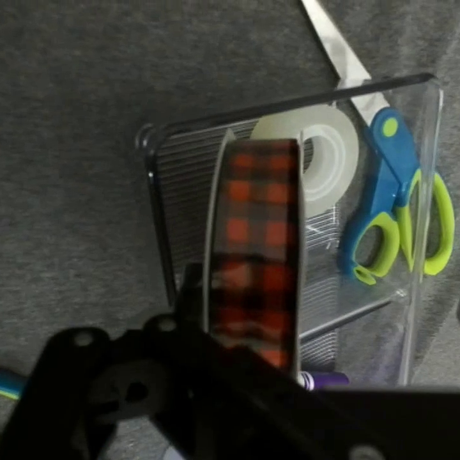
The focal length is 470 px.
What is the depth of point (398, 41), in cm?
24.9
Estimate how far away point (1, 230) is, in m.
0.18
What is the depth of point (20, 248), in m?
0.19
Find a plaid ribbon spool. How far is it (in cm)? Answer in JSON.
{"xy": [254, 262], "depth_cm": 14.5}
